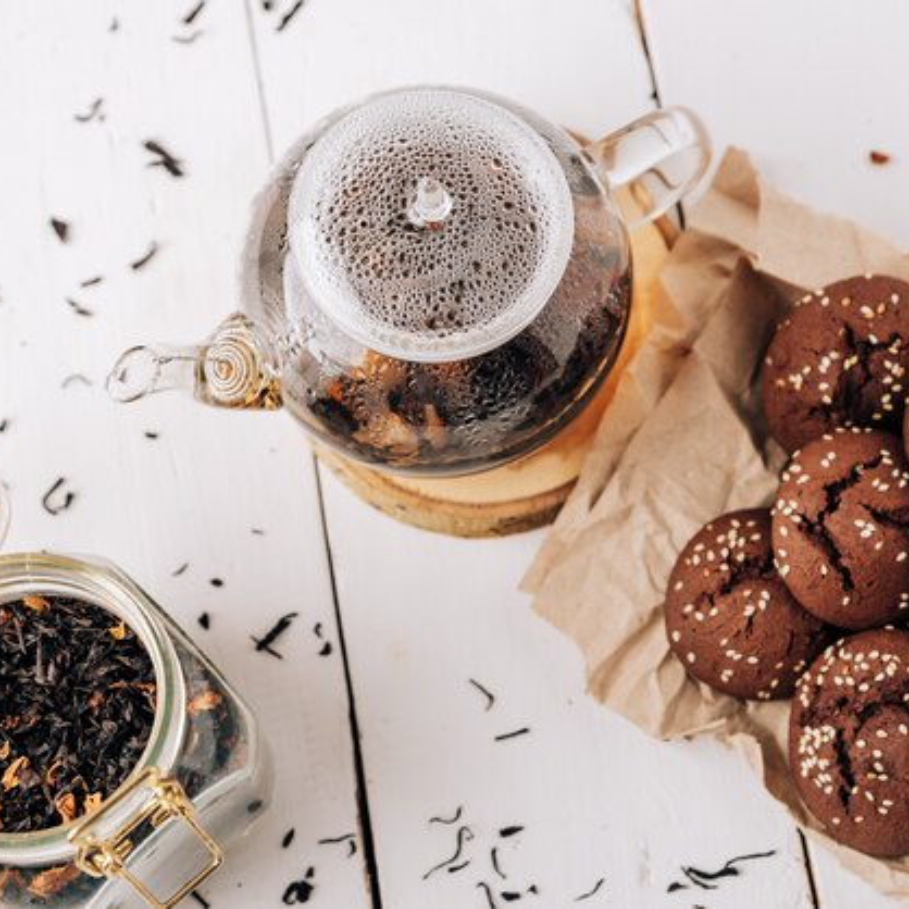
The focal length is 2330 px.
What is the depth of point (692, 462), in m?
0.787
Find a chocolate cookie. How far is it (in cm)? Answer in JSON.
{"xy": [897, 744], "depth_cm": 72.7}
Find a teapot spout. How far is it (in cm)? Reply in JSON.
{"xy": [203, 370], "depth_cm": 69.9}
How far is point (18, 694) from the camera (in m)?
0.716
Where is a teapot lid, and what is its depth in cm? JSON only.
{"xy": [429, 225], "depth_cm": 66.8}
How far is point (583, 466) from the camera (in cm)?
77.7
